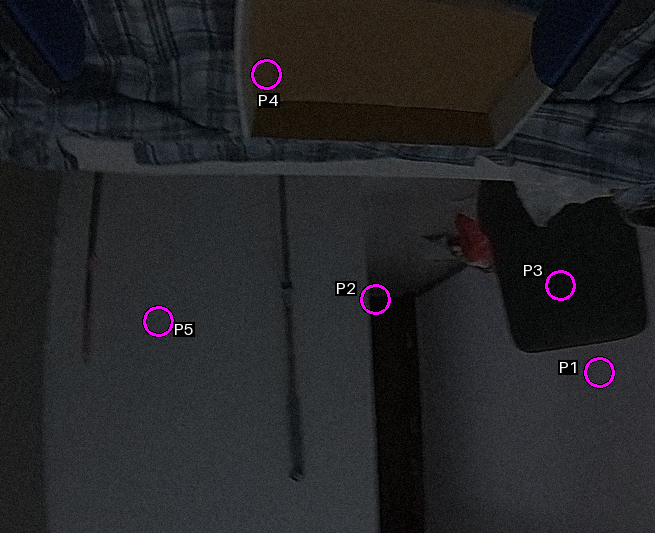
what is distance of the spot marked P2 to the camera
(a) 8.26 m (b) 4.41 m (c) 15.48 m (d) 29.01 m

(b)

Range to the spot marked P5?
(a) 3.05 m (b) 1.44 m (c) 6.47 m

(b)

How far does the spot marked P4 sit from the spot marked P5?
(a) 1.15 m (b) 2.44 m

(a)

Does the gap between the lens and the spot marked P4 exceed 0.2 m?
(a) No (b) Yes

(b)

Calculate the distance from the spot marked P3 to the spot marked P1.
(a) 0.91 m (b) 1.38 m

(b)

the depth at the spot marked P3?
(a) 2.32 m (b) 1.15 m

(b)

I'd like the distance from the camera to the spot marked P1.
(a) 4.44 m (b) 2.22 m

(b)

